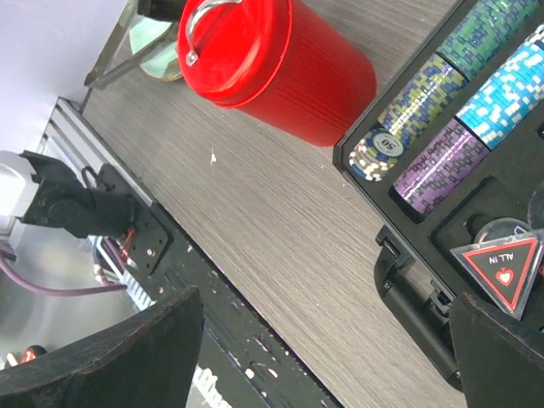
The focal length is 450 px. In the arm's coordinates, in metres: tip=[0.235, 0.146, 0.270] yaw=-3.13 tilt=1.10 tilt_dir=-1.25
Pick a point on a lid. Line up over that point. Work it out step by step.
Lid: pixel (240, 23)
Where the gripper would land: (490, 306)
Offset right in the image ≈ -0.131 m
Offset up in the image ≈ 0.203 m
Image right, in the arm's axes = (cos(yaw), sin(yaw)) = (cos(-3.13), sin(-3.13)) = (-1.000, -0.012)
Image up, in the arm's axes = (-sin(yaw), cos(yaw)) = (0.012, -1.000)
Move = offset right × image right + offset up × image up = -0.131 × (-1.000, -0.012) + 0.203 × (0.012, -1.000) = (0.133, -0.201) m
Target = tip + move = (0.235, 0.146) + (0.133, -0.201) = (0.368, -0.055) m
Distance to move = √(0.133² + (-0.201)²) = 0.241 m
Lined up already (within 0.02 m)? 0.241 ≥ 0.02, so no
